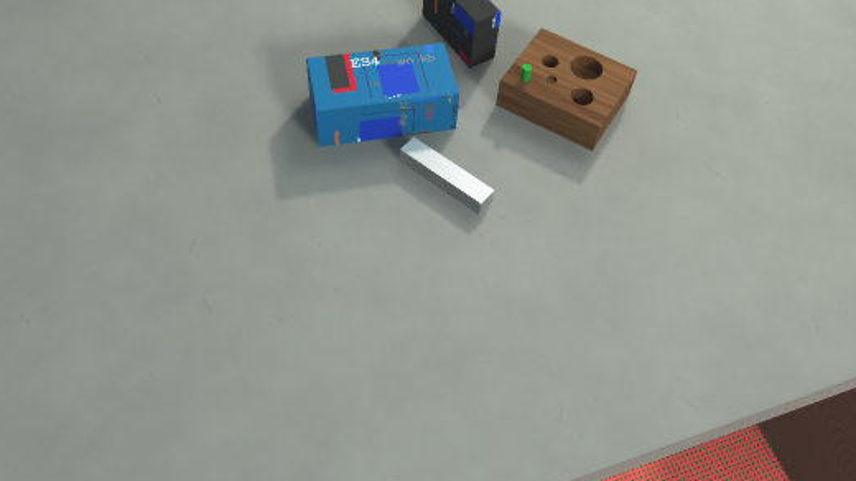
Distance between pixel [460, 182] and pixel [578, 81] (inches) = 4.8 in
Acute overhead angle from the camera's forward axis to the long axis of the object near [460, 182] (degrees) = 55 deg
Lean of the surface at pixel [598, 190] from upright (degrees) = 90 deg
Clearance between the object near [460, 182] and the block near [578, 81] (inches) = 2.9 in
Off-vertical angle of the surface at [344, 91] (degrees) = 90 deg
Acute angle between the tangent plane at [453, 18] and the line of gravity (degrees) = 0 deg
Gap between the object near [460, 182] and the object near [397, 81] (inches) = 0.5 in
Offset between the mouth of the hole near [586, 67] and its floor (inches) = 0.4 in
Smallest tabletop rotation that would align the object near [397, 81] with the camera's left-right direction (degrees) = 12 deg
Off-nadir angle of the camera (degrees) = 33 deg
